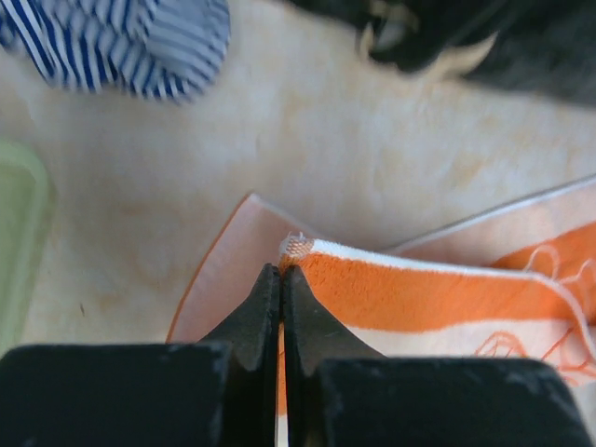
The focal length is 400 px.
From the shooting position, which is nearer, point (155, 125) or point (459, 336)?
point (155, 125)

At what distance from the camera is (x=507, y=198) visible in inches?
17.19

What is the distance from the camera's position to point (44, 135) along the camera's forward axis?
0.914ft

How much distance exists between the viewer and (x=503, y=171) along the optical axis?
1.424 feet

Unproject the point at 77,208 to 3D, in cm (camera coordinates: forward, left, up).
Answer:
(28.7, 16.1, 1.1)

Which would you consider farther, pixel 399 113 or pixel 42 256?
pixel 399 113

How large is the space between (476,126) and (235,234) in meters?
0.276

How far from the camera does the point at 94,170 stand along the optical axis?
0.954 ft

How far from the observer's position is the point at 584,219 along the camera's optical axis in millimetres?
480

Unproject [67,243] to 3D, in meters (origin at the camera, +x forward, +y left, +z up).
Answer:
(0.284, 0.168, -0.014)

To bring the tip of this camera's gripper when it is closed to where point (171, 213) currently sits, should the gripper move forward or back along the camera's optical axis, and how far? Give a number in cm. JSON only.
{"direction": "forward", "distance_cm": 16.2}

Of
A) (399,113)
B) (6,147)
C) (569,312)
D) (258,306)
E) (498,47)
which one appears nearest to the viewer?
(258,306)

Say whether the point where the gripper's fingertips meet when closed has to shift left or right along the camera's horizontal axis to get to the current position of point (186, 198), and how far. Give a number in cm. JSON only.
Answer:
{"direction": "left", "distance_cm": 8.3}

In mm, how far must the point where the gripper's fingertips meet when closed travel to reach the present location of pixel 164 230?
188

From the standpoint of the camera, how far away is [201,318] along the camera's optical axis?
31.9cm

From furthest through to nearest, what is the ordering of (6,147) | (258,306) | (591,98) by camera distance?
1. (591,98)
2. (6,147)
3. (258,306)

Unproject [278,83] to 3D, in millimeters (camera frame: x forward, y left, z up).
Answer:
(343, 17, 120)

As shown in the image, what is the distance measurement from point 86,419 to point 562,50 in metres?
0.385

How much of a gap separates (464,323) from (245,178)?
0.259 meters

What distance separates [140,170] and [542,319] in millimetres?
447

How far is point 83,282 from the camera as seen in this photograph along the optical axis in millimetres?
288

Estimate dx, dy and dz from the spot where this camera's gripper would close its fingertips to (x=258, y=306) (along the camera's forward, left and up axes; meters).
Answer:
(-0.047, 0.005, -0.002)

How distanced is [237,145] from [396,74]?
0.171 metres

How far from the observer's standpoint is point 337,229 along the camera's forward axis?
14.30 inches

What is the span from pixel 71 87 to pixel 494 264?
42.4cm

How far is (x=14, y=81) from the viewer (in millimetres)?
272

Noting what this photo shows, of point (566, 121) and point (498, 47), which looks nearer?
point (498, 47)
